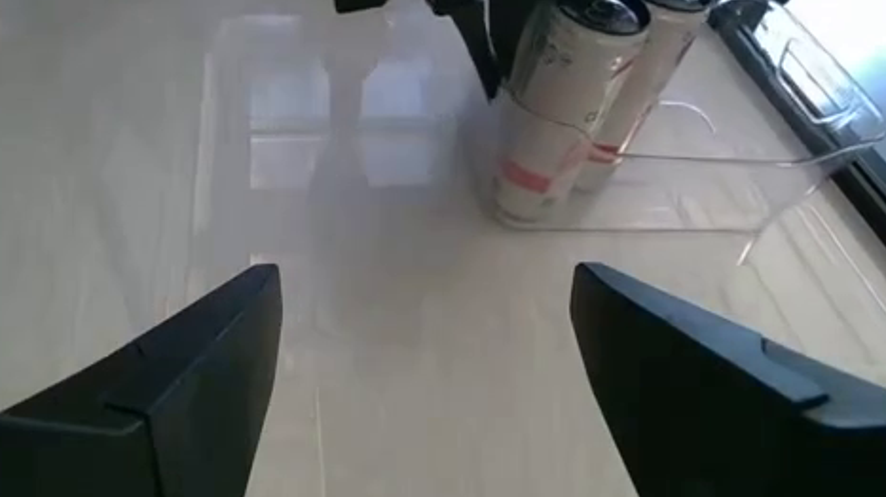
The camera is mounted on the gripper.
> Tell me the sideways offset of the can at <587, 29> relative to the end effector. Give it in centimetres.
Close to 10.2 cm to the right.
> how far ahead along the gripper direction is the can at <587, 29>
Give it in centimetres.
The can at <587, 29>: 24.5 cm.
